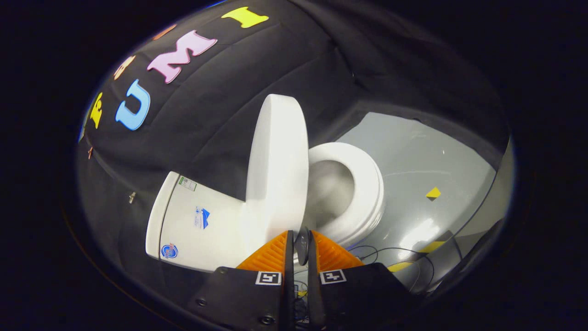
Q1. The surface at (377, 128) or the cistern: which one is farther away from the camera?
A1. the surface at (377, 128)

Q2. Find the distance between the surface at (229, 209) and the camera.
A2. 17.8 inches

